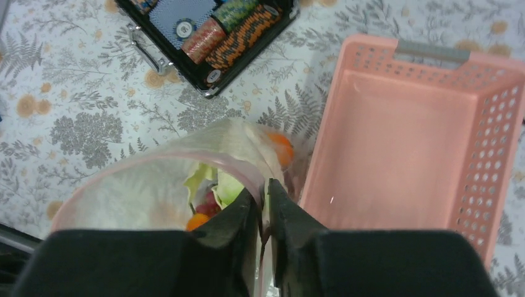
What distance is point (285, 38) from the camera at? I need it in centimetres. Approximately 43.7 centimeters.
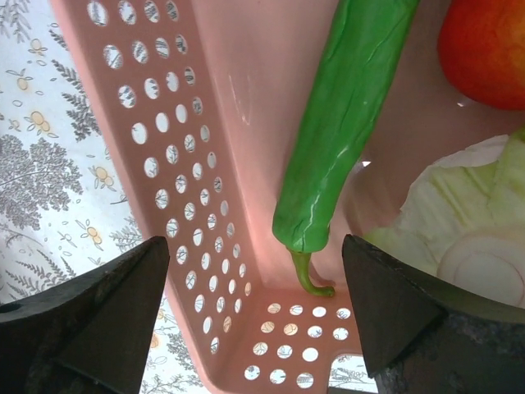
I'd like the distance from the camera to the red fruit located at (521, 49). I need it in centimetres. Approximately 9.9 centimeters.
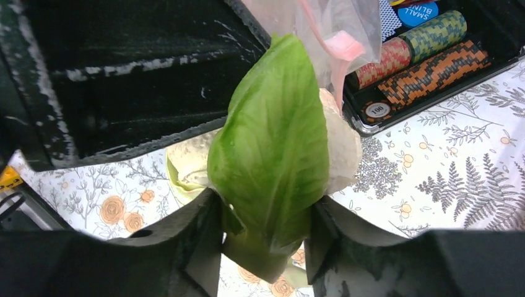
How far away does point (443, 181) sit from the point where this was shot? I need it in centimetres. Approximately 30.8 centimeters.
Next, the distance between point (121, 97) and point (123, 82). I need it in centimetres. Approximately 0.5 centimeters.
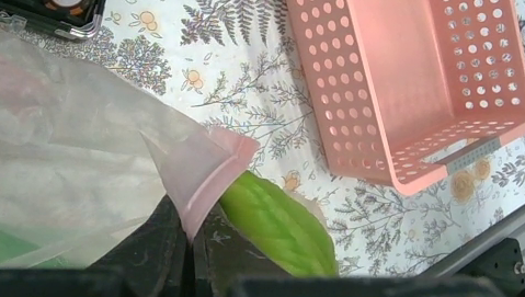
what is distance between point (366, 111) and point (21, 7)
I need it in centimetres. Approximately 26.7 centimeters.
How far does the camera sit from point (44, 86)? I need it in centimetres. Approximately 31.7 centimeters.
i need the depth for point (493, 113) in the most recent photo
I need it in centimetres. Approximately 52.5 centimeters.
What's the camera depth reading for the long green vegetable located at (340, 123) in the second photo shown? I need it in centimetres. Approximately 15.6 centimeters.
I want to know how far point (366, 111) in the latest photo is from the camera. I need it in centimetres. Approximately 39.0 centimeters.
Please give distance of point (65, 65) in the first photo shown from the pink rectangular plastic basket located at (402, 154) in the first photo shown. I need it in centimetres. Approximately 62.2 centimeters.
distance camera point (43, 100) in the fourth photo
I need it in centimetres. Approximately 31.5 centimeters.
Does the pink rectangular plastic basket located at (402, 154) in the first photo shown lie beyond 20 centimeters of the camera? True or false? True.
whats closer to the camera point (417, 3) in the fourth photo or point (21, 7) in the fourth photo Point (21, 7) in the fourth photo.
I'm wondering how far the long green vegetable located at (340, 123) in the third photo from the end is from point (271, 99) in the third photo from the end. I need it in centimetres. Approximately 5.1 centimeters.
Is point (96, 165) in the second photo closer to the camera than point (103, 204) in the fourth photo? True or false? True.
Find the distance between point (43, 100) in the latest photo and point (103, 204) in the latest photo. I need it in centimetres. Approximately 8.7 centimeters.
